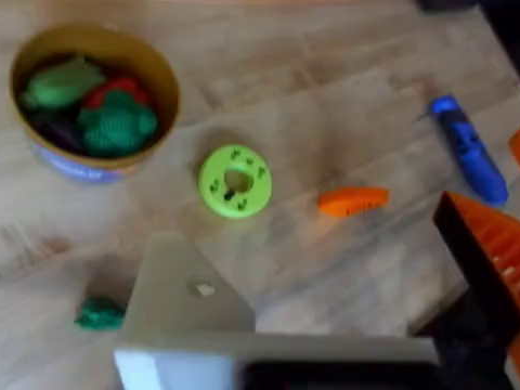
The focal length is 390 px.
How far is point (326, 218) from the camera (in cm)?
54.7
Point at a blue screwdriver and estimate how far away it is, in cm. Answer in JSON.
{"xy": [469, 150], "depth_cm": 68.7}
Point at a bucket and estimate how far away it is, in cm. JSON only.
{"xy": [93, 98], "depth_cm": 37.4}
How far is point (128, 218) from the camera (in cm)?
43.1
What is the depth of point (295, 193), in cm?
53.6
